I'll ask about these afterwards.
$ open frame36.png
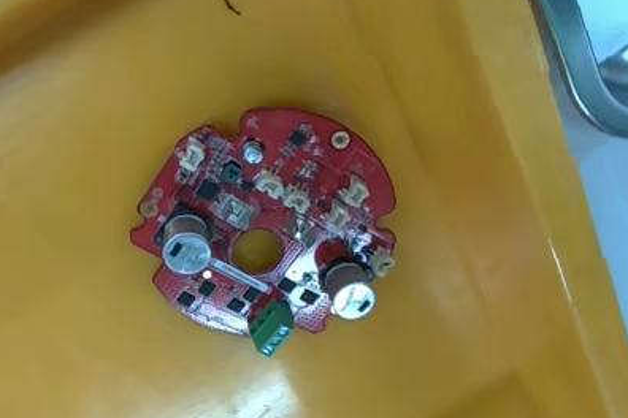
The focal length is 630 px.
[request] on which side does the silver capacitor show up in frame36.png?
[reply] left
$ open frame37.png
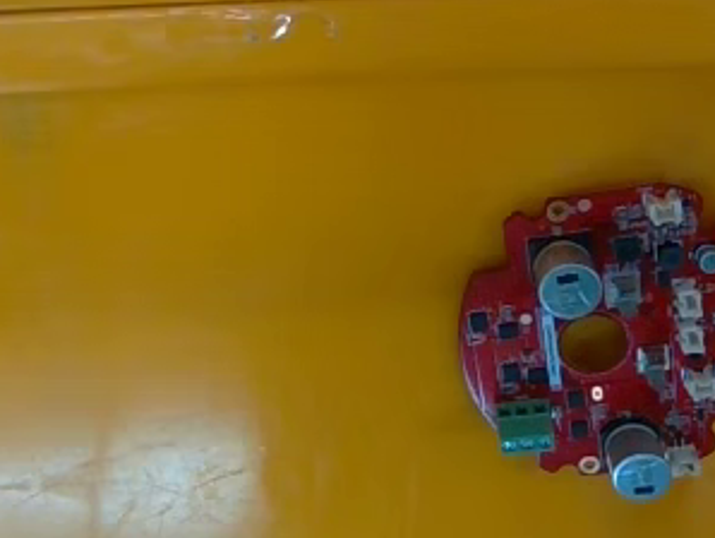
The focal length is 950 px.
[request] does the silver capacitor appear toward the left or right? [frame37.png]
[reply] right
